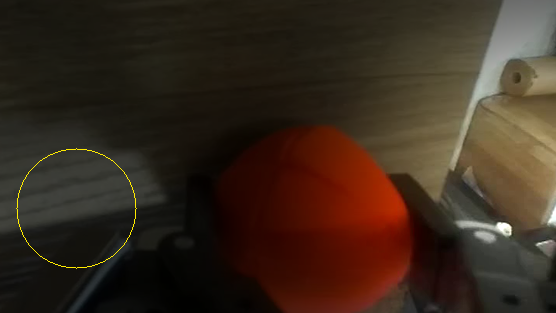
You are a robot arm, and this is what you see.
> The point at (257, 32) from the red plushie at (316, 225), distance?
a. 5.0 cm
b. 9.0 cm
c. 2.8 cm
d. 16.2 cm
a.
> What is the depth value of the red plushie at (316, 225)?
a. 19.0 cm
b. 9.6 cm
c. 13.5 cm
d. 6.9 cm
c.
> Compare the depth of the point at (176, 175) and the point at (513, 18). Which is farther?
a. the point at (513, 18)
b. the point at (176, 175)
a.
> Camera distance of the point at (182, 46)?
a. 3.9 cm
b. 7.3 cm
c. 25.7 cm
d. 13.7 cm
d.
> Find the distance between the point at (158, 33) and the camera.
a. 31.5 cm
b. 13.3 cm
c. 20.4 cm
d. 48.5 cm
b.
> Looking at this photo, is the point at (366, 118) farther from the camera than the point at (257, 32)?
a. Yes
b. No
a.
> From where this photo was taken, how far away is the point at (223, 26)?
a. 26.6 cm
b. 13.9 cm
b.
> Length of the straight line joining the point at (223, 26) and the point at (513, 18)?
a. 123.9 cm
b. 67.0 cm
a.
